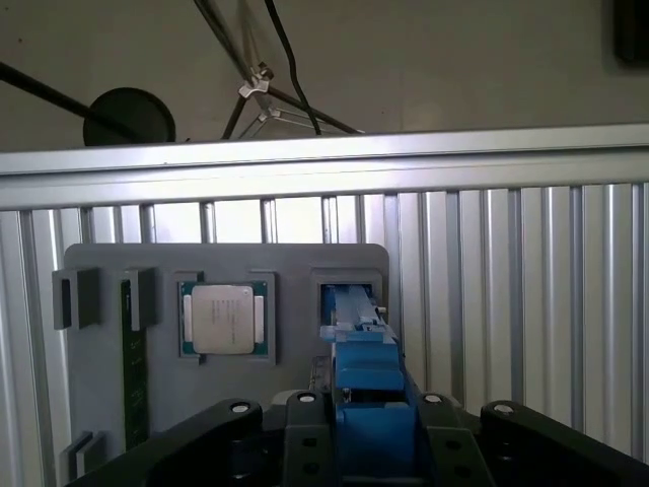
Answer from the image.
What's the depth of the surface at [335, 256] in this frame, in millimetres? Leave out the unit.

259

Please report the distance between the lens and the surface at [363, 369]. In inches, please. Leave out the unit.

4.8

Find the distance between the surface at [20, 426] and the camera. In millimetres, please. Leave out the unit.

260

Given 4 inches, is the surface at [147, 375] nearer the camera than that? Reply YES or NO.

NO

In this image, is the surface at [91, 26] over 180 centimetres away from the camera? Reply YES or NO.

NO

